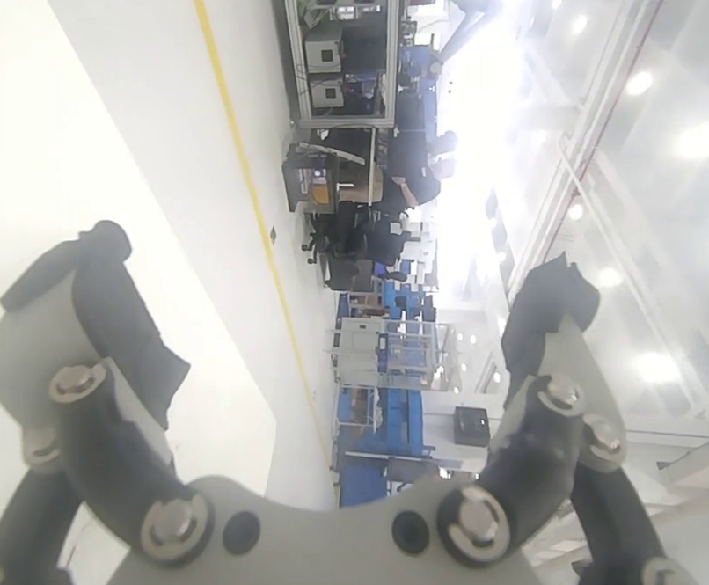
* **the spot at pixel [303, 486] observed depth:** 172 inches.
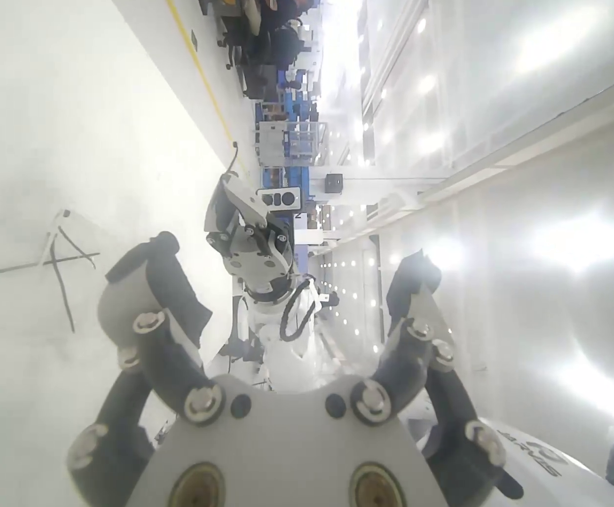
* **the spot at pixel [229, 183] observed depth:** 7 inches.
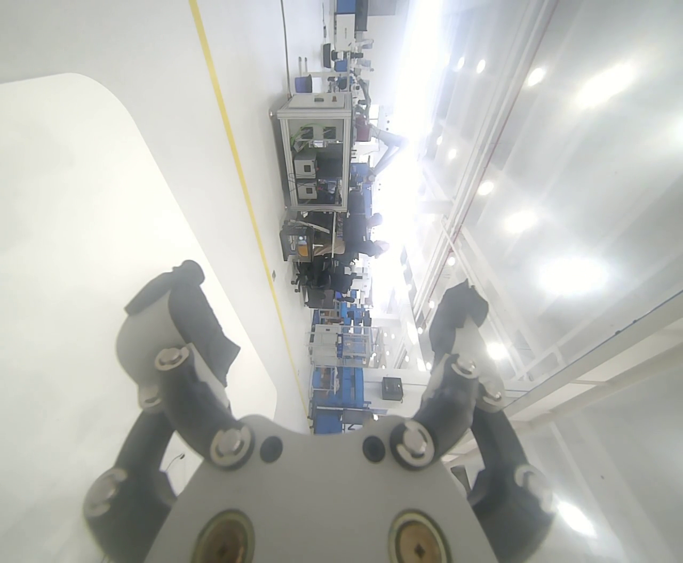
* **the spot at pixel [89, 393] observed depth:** 10 inches.
